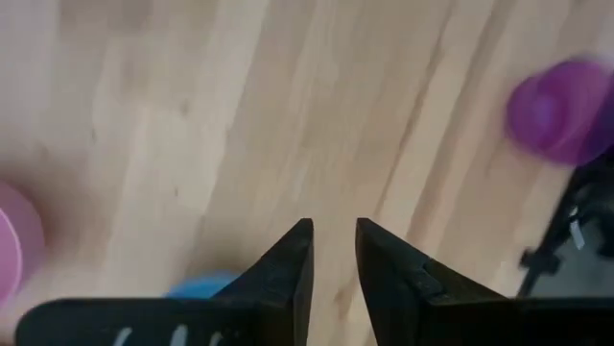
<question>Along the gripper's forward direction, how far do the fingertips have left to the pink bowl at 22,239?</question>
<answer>Approx. 139 mm</answer>
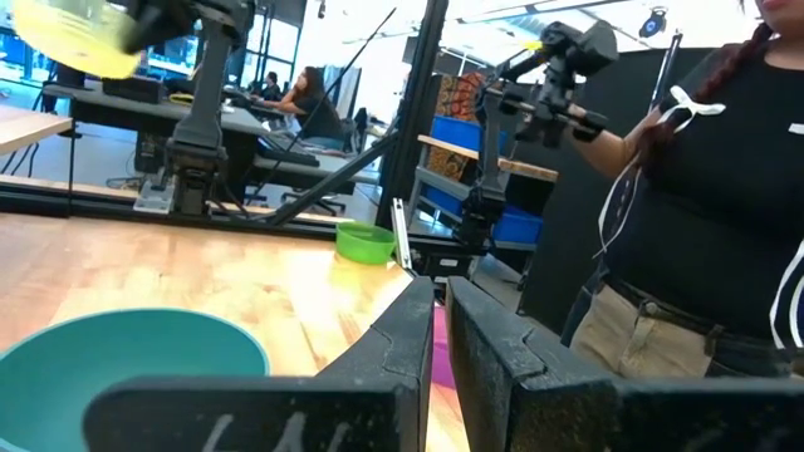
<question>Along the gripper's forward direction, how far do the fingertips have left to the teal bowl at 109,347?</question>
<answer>Approx. 150 mm</answer>
